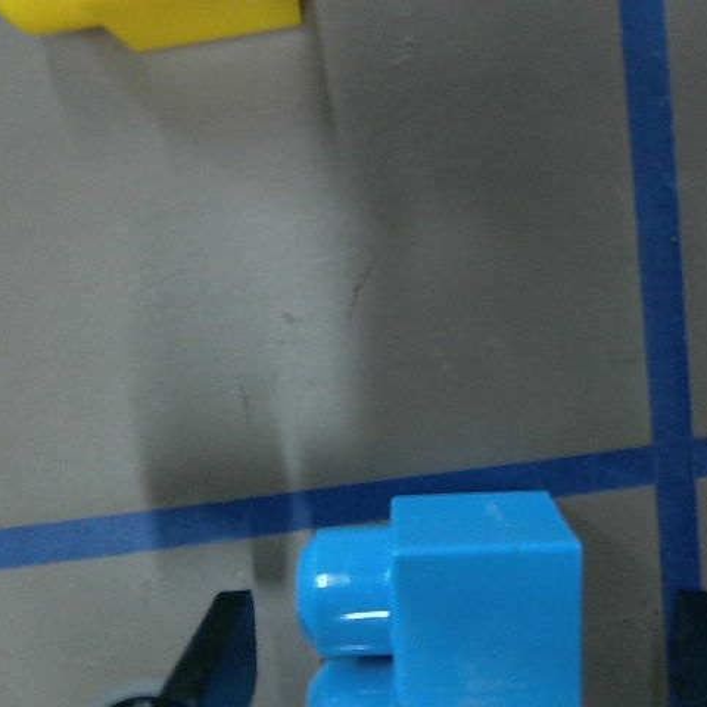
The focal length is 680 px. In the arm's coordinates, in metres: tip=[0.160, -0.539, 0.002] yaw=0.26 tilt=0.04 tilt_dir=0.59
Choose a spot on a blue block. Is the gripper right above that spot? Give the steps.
Blue block: pixel (461, 589)
Spot straight below the gripper: (467, 601)
Error right in the image ≈ -0.004 m
Error up in the image ≈ 0.013 m
Image right, in the arm's axes = (cos(yaw), sin(yaw)) = (cos(0.26), sin(0.26)) = (0.966, 0.257)
Image up, in the arm's axes = (-sin(yaw), cos(yaw)) = (-0.257, 0.966)
Move = error right · image right + error up · image up = -0.004 · (0.966, 0.257) + 0.013 · (-0.257, 0.966) = (-0.007, 0.012) m
New position = tip + move = (0.160, -0.539) + (-0.007, 0.012) = (0.153, -0.527) m
Distance to move = √((-0.007)² + 0.012²) = 0.014 m
Lined up (within 0.02 m)? 0.014 < 0.02, so yes
